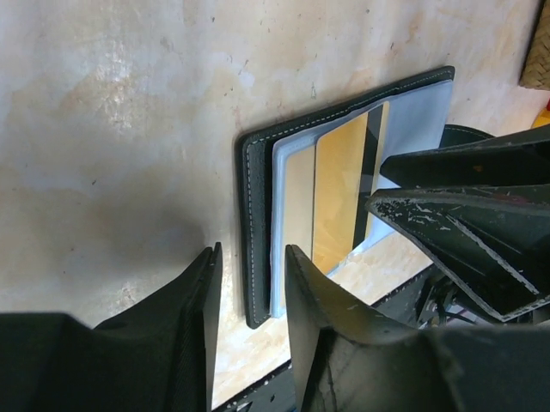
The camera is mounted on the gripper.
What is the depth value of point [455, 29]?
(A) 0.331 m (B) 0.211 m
B
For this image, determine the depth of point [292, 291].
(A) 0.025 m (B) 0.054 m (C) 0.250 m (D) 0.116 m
D
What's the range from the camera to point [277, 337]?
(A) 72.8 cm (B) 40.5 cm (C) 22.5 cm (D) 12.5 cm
C
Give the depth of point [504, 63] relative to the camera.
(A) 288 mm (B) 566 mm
A
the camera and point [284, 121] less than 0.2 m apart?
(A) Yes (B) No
A
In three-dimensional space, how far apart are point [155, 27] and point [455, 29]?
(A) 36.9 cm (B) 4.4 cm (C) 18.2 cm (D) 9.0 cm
C
